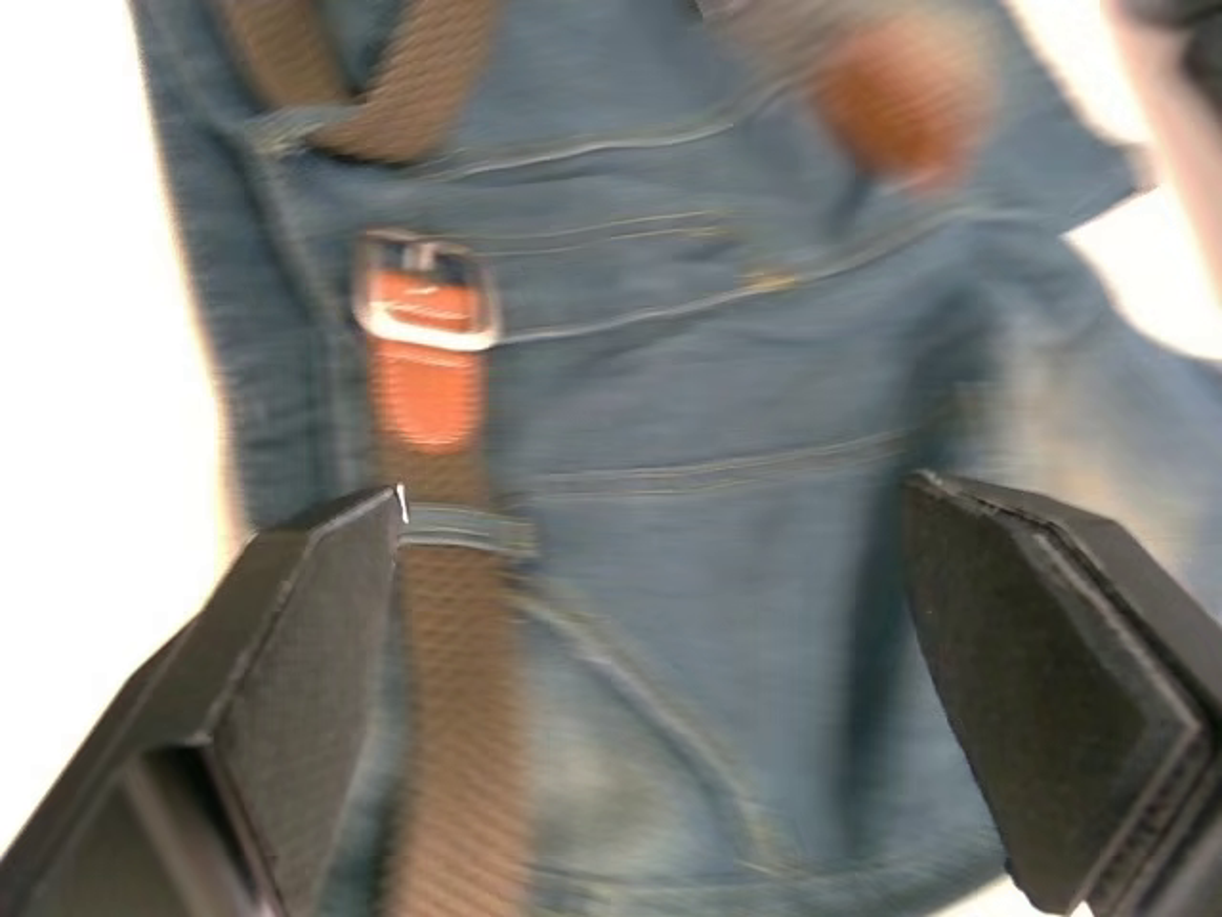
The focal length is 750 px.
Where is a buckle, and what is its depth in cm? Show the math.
Pixel: (440, 262)
Edges: (355, 278), (498, 303)
Apparent span = √((498 - 355)² + (303 - 278)²) = 145 px
True span ≈ 4.5 cm
Distance from the camera = focal length × true span / apparent span = 750 × 4.5 / 145 = 23.3 cm
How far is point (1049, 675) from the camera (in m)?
0.069
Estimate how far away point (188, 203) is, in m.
0.234
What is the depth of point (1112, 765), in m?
0.062
